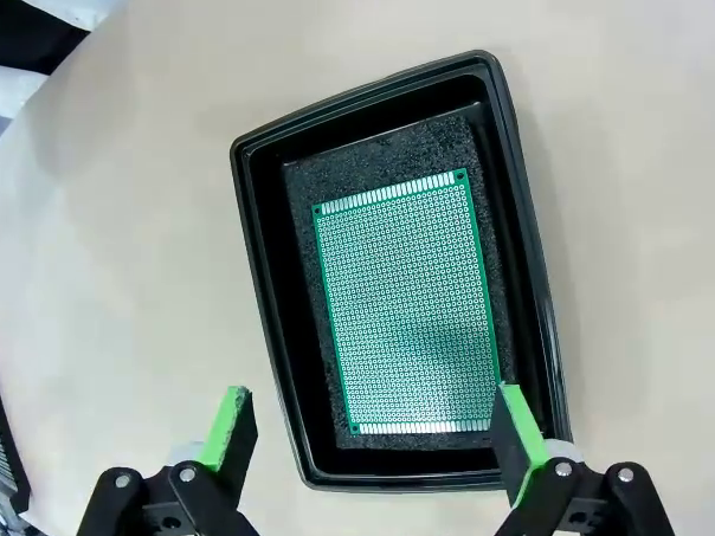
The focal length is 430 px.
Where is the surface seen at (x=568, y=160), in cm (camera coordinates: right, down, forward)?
(9.6, -4.9, 17.4)

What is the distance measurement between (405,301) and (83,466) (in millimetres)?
418

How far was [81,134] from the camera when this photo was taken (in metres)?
0.32

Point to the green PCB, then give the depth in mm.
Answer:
(410, 307), 197 mm

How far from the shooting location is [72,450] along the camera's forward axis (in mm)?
372

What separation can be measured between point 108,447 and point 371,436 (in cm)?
29.0

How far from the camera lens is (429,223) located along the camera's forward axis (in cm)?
19.2

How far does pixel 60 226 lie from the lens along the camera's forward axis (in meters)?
0.34

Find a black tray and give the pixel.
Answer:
[256, 276]

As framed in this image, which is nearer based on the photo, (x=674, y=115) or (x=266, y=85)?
(x=674, y=115)

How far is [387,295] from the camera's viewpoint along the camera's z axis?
20.1 cm

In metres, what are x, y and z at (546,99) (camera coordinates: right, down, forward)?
(0.088, -0.079, 0.176)

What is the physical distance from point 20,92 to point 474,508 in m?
0.60

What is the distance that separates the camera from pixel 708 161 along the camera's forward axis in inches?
5.71

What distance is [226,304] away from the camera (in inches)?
10.10

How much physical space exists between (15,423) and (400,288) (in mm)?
611

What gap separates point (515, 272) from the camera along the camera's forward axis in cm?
17.7

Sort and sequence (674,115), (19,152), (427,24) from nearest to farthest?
(674,115), (427,24), (19,152)

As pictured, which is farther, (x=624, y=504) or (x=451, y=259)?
(x=451, y=259)
